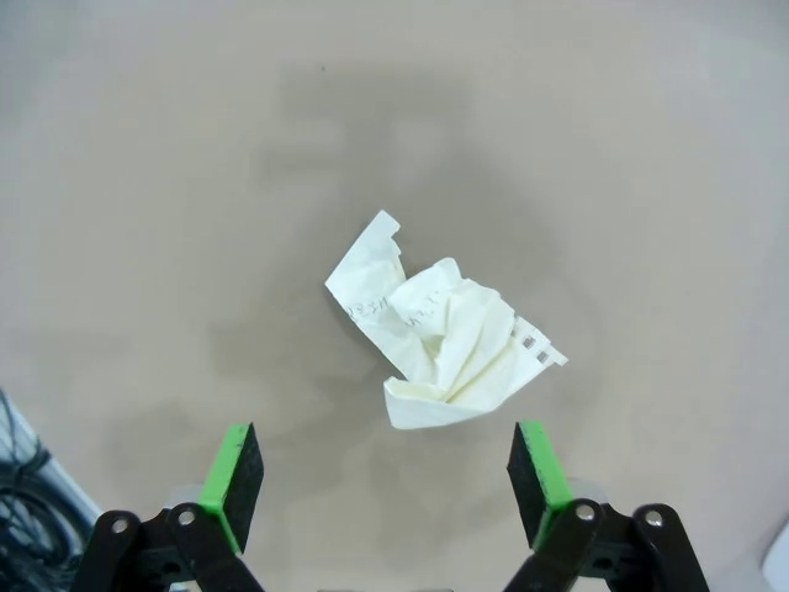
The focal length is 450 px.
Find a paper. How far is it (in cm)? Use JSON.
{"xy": [459, 344], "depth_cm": 18.2}
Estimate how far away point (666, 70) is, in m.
0.168
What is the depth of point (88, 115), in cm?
16.7
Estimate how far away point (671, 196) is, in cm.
18.6
